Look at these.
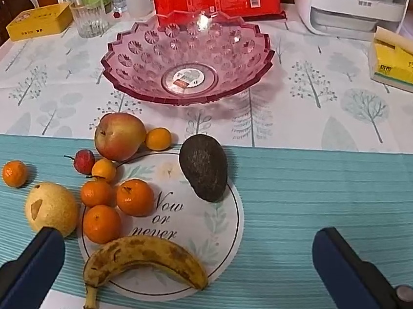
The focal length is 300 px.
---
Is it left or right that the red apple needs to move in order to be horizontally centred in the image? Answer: Right
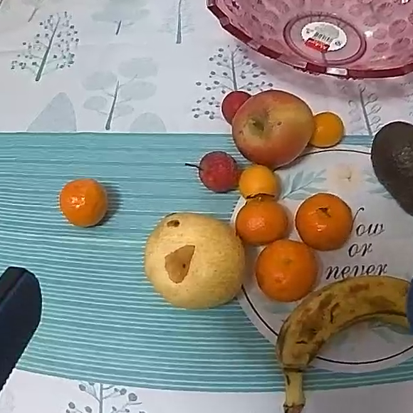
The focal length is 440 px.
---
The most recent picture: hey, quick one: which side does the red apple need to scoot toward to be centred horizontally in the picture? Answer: Left
